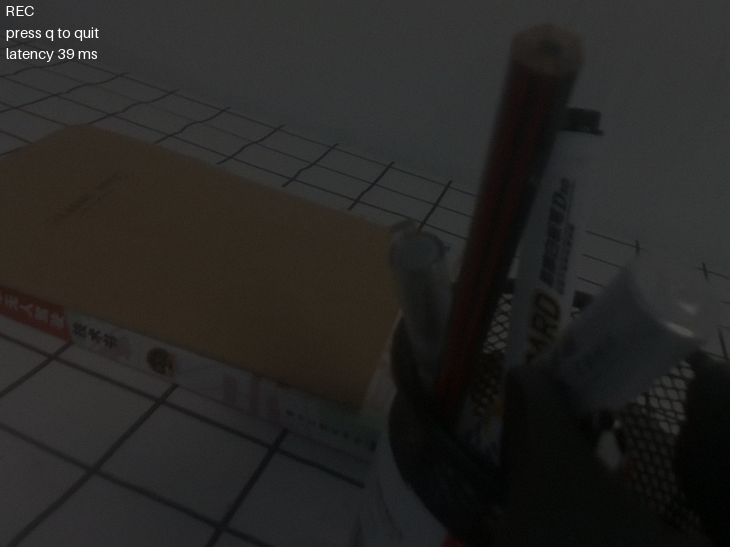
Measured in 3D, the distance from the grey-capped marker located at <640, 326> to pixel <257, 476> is 7.0 in.
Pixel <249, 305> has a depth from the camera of 11.5 in.
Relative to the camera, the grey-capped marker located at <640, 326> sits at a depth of 3.6 in.
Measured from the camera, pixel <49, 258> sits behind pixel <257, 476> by 2.0 in.
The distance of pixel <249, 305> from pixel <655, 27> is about 13.4 in.
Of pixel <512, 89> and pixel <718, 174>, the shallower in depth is pixel <512, 89>.
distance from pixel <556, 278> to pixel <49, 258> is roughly 8.5 in
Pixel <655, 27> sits 17.9 in from the camera.
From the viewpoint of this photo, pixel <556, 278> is 6.9 in away.
